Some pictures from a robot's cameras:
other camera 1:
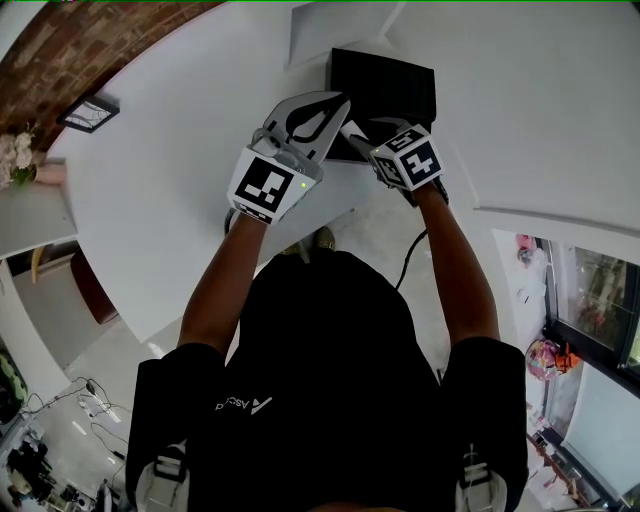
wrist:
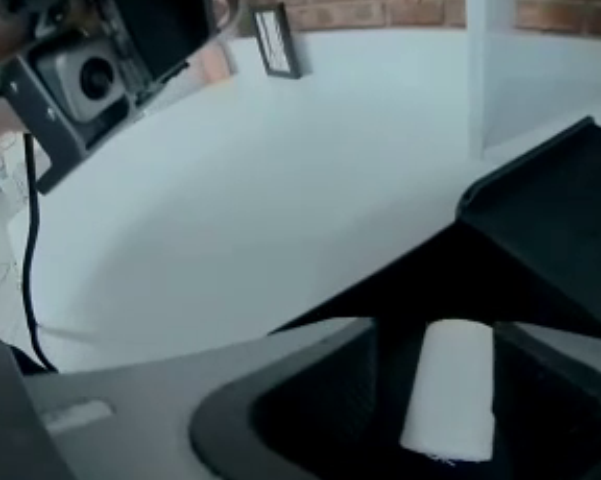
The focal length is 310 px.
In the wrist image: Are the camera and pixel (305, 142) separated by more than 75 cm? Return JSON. {"value": false}
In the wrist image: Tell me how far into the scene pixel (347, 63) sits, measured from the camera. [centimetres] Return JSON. {"value_cm": 55.2}
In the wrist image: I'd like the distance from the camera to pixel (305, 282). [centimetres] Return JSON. {"value_cm": 25.9}
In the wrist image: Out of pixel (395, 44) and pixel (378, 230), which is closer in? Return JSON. {"value": "pixel (378, 230)"}
